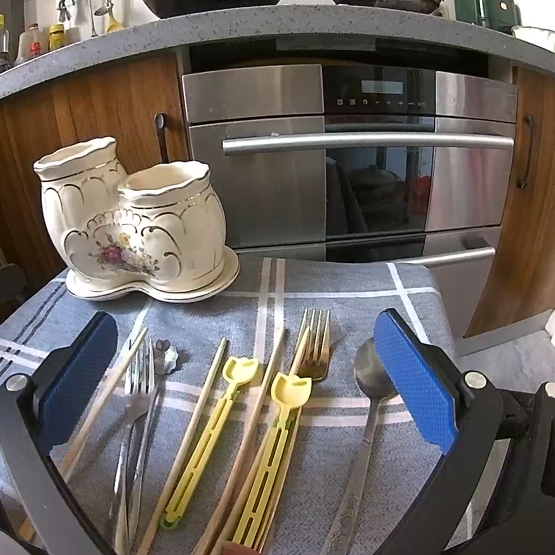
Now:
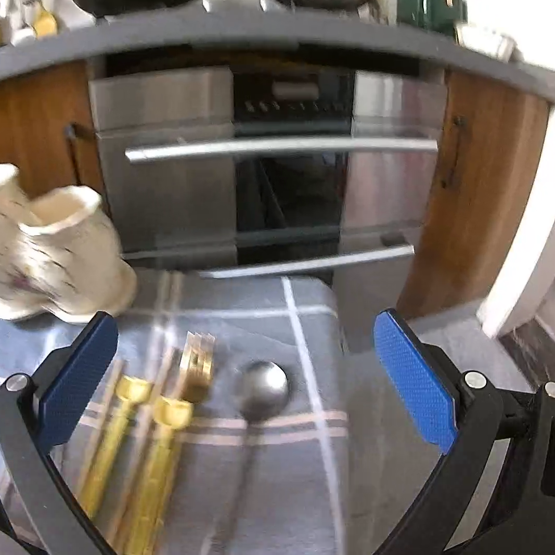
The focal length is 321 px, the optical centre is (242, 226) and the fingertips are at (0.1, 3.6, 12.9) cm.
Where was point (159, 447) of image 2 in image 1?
[273, 428]
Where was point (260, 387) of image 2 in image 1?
[380, 364]
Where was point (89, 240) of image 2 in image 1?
[197, 206]
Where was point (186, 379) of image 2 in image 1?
[304, 356]
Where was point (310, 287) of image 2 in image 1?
[416, 271]
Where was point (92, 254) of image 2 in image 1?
[200, 224]
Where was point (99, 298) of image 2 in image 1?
[202, 276]
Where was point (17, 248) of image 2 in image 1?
[114, 216]
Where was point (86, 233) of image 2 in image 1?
[195, 199]
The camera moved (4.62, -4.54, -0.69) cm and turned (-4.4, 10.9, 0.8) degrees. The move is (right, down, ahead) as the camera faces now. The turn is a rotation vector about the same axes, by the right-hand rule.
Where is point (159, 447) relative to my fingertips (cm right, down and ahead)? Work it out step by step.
In image 1: (273, 428)
Lens distortion: too large to triangulate
Depth by eye ≈ 17.9 cm
Right of the camera ≈ -5.8 cm
Down from the camera ≈ 15.3 cm
Offset = (right, down, depth) - fingertips = (-5.8, 15.3, 17.9) - (0.1, 3.6, 12.9) = (-5.9, 11.7, 5.0) cm
If I closed now, would that point be between the fingertips? no
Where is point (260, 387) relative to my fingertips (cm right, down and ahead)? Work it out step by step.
In image 1: (380, 364)
Lens distortion: noticeable, but triangulation still works here
Without the rotation = (380, 364) rotated by (4.4, -10.9, -0.8) degrees = (311, 327)
Shift in y = 327 - 387 = -60 px
Pixels from centre = 327 - 226 = 101 px
Depth = (focal length × move down - pixels from centre × move ahead) / shift = (321 × (-4.54) - 101 × (-0.69)) / (-60) = (-1457.34 - (-69.69)) / (-60) = -1387.65 / (-60) = 23.1 cm
Right of the camera ≈ 1.4 cm
Down from the camera ≈ 12.7 cm
Offset = (right, down, depth) - fingertips = (1.4, 12.7, 23.1) - (0.1, 3.6, 12.9) = (1.3, 9.1, 10.2) cm
If I closed now, would that point be between the fingertips? no
